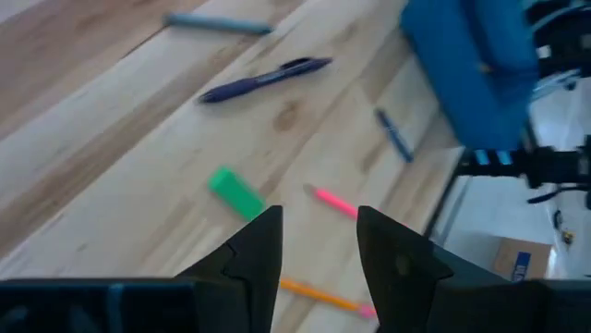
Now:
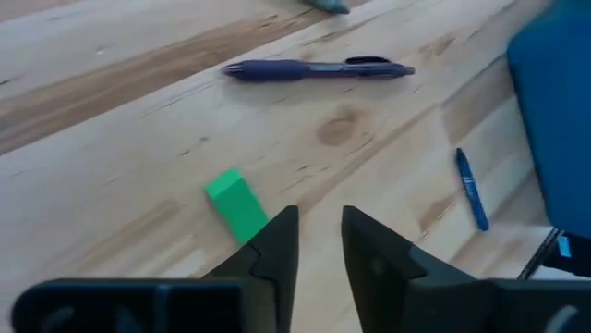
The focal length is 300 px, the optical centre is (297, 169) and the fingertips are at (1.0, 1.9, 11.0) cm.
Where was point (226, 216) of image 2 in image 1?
[226, 200]
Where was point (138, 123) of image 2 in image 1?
[150, 153]
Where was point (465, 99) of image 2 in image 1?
[376, 68]
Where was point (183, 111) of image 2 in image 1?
[177, 136]
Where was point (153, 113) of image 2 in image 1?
[158, 142]
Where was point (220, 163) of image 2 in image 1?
[212, 164]
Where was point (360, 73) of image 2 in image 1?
[294, 73]
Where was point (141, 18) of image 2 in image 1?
[132, 79]
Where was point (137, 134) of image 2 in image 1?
[151, 160]
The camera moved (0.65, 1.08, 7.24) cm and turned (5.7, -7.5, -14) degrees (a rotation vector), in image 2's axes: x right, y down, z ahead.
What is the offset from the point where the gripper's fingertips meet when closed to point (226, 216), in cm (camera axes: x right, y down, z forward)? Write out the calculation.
Same point in image 1: (226, 200)
Lens distortion: small
Without the rotation = (226, 200) rotated by (-5.7, 7.5, 14) degrees = (257, 216)
Shift in x = 257 - 226 = 31 px
Pixels from centre = 257 - 297 = -40 px
Depth = (focal length · move right - pixels from centre · move ahead) / shift = (300 · 0.65 - (-40) · 7.24) / 31 = (195 - (-289.6)) / 31 = 484.6 / 31 = 15.6 cm
Right of the camera = (x - centre x) · depth / focal length = (226 - 297) · 15.6 / 300 = -3.7 cm
Down from the camera = (y - centre y) · depth / focal length = (216 - 169) · 15.6 / 300 = 2.4 cm
From the fingertips = (right, down, depth) - fingertips = (-3.7, 2.4, 15.6) - (1.0, 1.9, 11.0) = (-4.7, 0.5, 4.6) cm
Between the fingers? no
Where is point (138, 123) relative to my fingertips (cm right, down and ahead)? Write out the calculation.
Same point in image 1: (150, 153)
Lens distortion: small
Without the rotation = (150, 153) rotated by (-5.7, 7.5, 14) degrees = (200, 154)
Shift in x = 200 - 138 = 62 px
Pixels from centre = 200 - 297 = -97 px
Depth = (focal length · move right - pixels from centre · move ahead) / shift = (300 · 0.65 - (-97) · 7.24) / 62 = (195 - (-702.28)) / 62 = 897.28 / 62 = 14.5 cm
Right of the camera = (x - centre x) · depth / focal length = (138 - 297) · 14.5 / 300 = -7.7 cm
Down from the camera = (y - centre y) · depth / focal length = (123 - 169) · 14.5 / 300 = -2.2 cm
From the fingertips = (right, down, depth) - fingertips = (-7.7, -2.2, 14.5) - (1.0, 1.9, 11.0) = (-8.7, -4.1, 3.5) cm
Between the fingers? no
